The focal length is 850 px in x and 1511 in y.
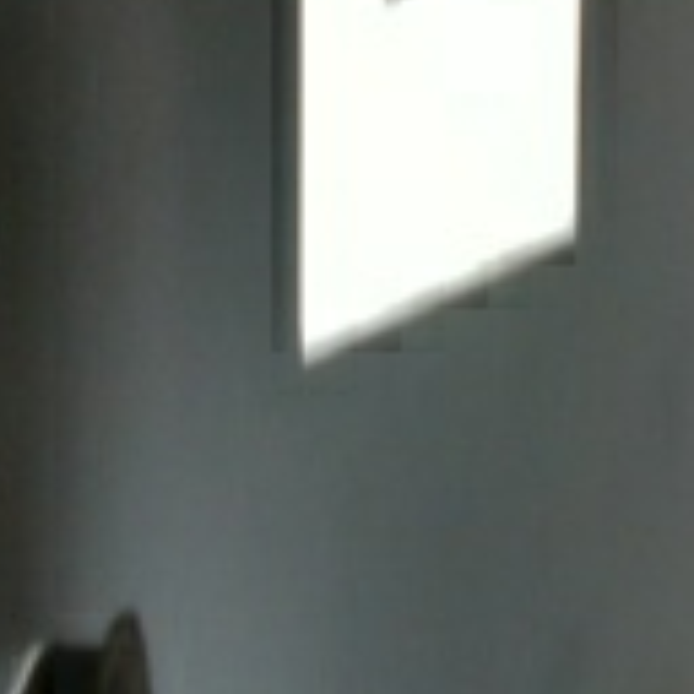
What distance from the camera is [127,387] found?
0.478 feet

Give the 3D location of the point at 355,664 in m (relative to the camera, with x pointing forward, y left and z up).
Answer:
(0.146, -0.002, -0.030)

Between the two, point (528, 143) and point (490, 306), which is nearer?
point (528, 143)

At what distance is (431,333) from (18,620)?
2.83 inches

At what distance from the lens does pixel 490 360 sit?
14.1cm

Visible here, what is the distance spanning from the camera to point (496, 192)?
0.106 m

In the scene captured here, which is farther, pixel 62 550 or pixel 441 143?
pixel 62 550

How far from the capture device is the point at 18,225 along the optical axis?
145 millimetres

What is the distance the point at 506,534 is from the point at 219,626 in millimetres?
48

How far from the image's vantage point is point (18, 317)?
0.146m

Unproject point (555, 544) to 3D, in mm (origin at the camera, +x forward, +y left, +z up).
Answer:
(142, -35, -19)

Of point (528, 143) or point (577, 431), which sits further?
point (577, 431)

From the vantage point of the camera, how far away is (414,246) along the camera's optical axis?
108 mm

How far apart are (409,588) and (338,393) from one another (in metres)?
0.022

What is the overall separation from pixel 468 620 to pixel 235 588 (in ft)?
0.127

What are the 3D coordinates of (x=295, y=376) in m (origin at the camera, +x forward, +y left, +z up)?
(0.144, 0.008, -0.003)

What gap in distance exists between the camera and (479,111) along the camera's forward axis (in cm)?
10.4

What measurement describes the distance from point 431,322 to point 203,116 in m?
0.041

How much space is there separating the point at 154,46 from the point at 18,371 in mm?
37

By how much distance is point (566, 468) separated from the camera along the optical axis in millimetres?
141

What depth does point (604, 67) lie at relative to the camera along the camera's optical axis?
0.136 m
